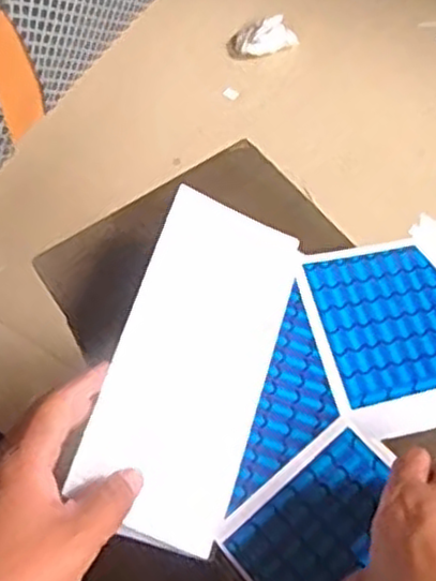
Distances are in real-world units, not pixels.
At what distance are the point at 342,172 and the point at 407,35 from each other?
0.923ft

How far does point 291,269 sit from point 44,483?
0.787ft

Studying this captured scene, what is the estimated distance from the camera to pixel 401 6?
117.3 centimetres

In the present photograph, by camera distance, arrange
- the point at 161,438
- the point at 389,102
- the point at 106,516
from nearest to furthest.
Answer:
1. the point at 106,516
2. the point at 161,438
3. the point at 389,102

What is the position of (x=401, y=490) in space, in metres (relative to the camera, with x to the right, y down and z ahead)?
(0.093, 0.101, 0.402)

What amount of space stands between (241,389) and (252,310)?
2.22 inches

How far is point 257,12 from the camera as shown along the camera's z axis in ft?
3.787

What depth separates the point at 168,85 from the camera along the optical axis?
109.2 cm

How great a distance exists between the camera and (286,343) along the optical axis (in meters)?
0.516

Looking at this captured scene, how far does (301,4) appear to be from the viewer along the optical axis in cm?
117.0

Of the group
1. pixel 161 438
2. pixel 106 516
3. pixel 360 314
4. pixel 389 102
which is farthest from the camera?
pixel 389 102

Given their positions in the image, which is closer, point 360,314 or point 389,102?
point 360,314

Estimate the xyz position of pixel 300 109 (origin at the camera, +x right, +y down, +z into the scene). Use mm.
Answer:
(116, -257, 1087)

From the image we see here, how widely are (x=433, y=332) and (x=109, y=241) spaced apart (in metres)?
0.250

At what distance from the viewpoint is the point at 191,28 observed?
1.133 m

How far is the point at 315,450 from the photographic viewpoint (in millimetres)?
488

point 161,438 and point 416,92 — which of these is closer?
point 161,438

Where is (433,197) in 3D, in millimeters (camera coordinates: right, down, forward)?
(274, -119, 990)

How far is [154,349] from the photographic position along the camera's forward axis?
482 mm

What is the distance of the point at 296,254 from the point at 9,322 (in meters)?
0.505

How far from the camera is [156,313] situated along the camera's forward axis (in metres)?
0.491

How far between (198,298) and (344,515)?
160mm
